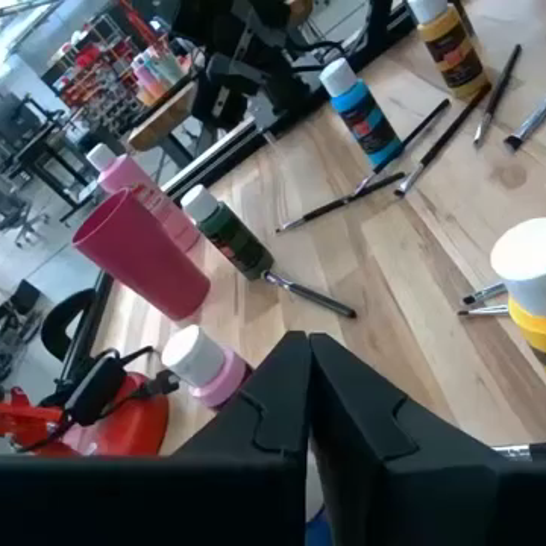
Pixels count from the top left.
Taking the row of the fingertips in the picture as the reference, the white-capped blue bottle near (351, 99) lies above it.
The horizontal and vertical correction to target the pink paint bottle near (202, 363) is 2 inches left and 3 inches down.
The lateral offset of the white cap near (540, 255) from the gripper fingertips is 3 inches right.
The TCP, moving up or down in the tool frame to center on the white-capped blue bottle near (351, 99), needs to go 2 inches up.
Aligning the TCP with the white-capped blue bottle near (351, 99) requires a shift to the right.
